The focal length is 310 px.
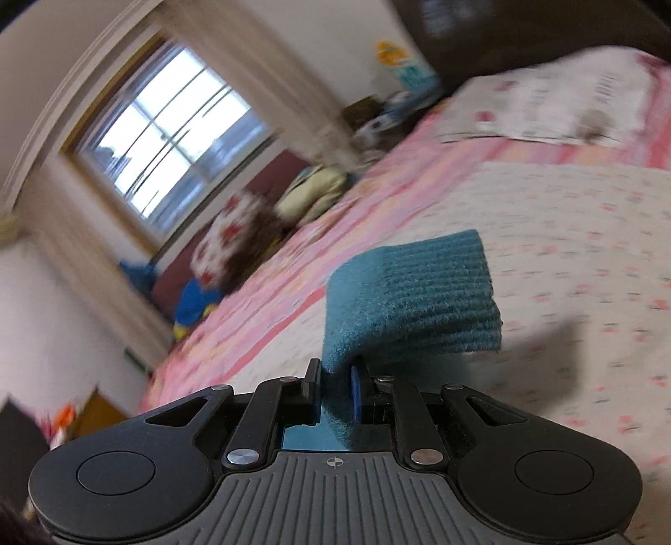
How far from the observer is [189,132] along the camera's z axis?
2.052 meters

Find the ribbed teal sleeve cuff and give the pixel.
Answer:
(419, 293)

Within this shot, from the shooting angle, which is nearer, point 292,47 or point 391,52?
point 391,52

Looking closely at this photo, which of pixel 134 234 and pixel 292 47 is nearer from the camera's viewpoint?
pixel 292 47

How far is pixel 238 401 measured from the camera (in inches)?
3.39

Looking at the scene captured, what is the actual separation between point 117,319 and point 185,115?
5.546 feet

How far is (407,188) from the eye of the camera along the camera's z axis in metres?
0.727

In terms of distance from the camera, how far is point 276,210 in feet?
5.637

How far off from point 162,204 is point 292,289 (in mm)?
2109

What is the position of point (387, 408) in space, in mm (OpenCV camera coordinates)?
(15, 36, 89)

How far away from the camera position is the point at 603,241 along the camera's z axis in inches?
9.31

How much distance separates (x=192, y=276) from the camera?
2059 mm

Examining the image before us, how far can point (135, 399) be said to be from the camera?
1.976 m

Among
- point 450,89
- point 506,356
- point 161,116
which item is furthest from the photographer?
point 161,116

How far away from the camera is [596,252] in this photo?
23.7 cm

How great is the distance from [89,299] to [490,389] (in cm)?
270.9

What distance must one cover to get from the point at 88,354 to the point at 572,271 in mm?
2686

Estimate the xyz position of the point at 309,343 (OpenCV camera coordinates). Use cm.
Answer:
(-4.5, 8.8, 51.4)
